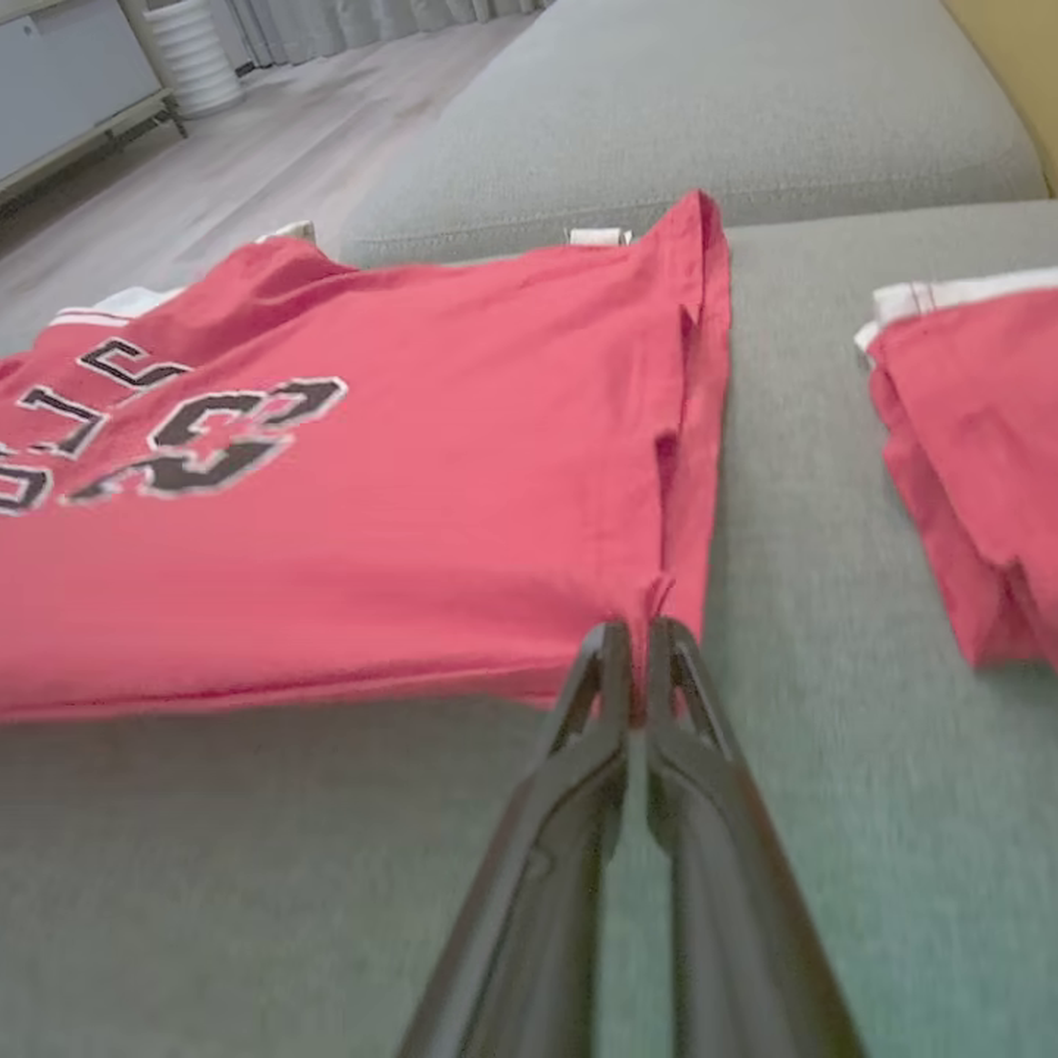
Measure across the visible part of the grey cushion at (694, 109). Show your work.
Actual size ~ 48.0 cm
Endpoints: (421, 139), (992, 78)
Apparent size = sqrt((992 - 421)**2 + (139 - 78)**2) = 574 px
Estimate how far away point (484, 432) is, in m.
0.23
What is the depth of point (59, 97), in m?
2.08
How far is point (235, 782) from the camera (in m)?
0.18
